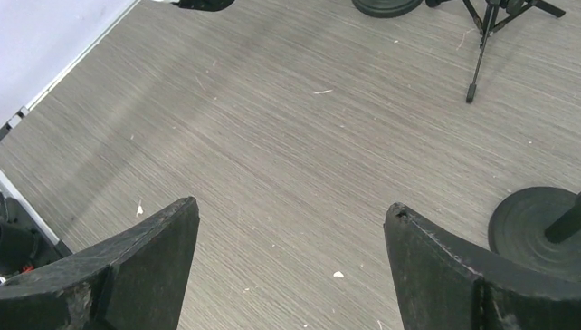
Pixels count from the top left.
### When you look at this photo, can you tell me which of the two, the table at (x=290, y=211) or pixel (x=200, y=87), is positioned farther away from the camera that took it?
pixel (x=200, y=87)

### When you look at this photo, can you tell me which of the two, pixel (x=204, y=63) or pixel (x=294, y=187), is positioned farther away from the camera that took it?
pixel (x=204, y=63)

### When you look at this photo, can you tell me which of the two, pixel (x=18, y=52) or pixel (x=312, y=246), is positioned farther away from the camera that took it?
pixel (x=18, y=52)

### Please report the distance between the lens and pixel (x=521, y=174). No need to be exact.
42 cm

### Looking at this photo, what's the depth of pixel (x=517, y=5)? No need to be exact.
42 cm

